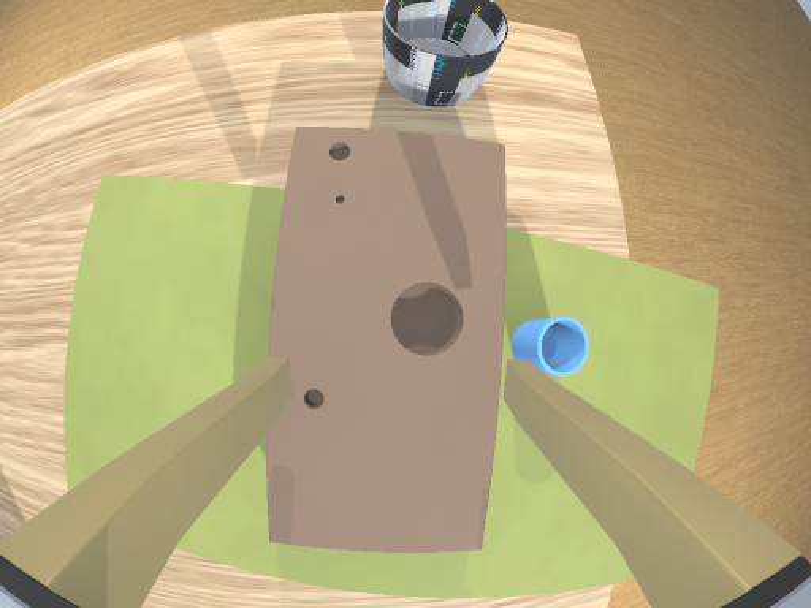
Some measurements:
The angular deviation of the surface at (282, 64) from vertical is 90 degrees.
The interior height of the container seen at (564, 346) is 3 centimetres.
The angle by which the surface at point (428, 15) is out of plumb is 5 degrees.
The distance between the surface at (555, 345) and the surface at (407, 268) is 11 centimetres.
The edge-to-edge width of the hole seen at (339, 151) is 1 centimetre.
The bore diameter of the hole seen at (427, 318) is 3 centimetres.
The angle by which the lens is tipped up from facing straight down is 6 degrees.
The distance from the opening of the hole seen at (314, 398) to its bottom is 1 centimetre.
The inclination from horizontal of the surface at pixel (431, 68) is 89 degrees.
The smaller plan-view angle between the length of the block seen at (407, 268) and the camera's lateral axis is 87 degrees.
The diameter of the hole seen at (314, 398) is 1 centimetre.
